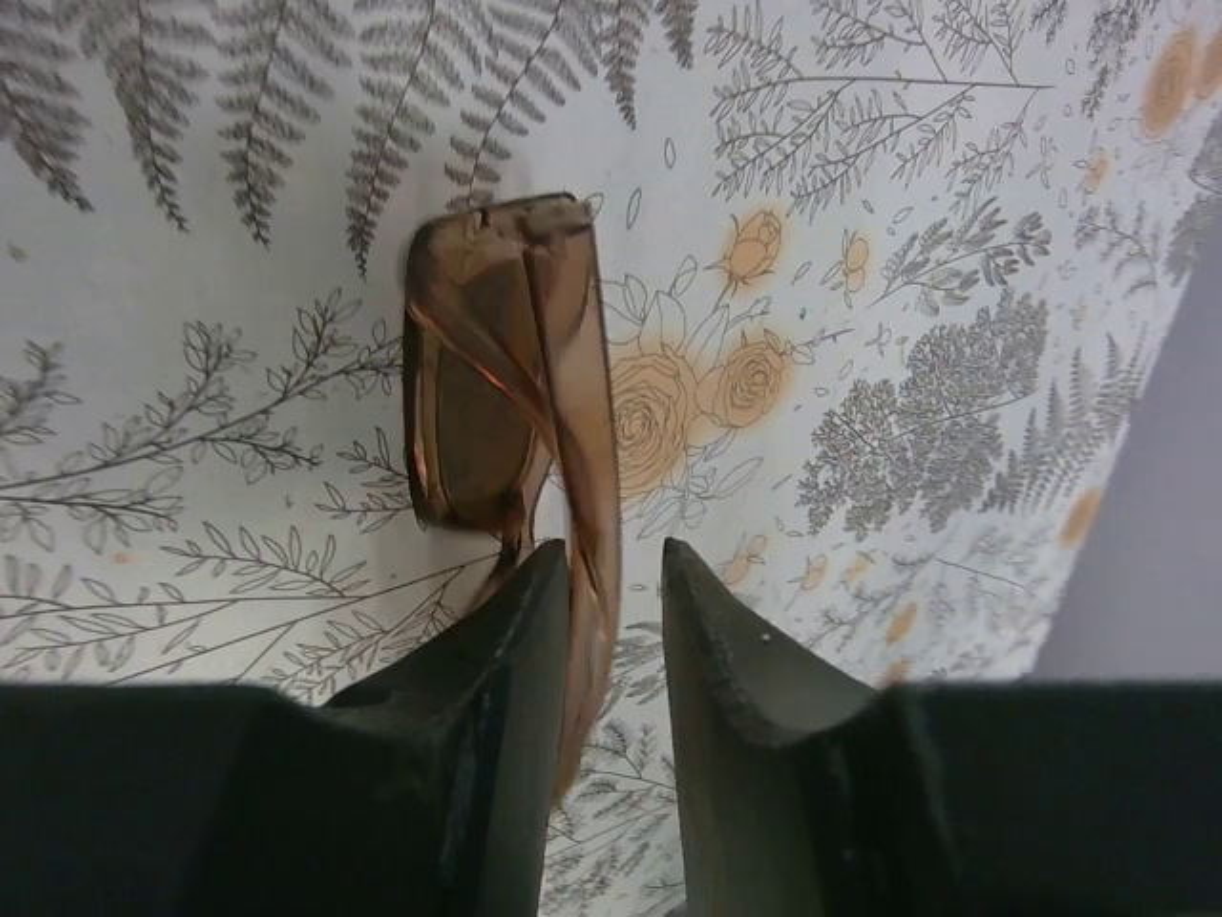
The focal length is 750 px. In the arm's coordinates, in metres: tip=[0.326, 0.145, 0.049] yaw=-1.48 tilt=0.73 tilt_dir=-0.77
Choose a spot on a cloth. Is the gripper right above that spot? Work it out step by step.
Cloth: pixel (902, 228)
Where the gripper would land: (523, 496)
Error right in the image ≈ 0.140 m
Error up in the image ≈ 0.050 m
Image right, in the arm's axes = (cos(yaw), sin(yaw)) = (cos(-1.48), sin(-1.48)) = (0.091, -0.996)
Image up, in the arm's axes = (-sin(yaw), cos(yaw)) = (0.996, 0.091)
Move = error right * image right + error up * image up = 0.140 * (0.091, -0.996) + 0.050 * (0.996, 0.091) = (0.063, -0.135) m
Goal = tip + move = (0.326, 0.145) + (0.063, -0.135) = (0.389, 0.010) m
Distance to move = sqrt(0.063^2 + (-0.135)^2) = 0.149 m
Lined up (within 0.02 m)? 0.149 >= 0.02, so no
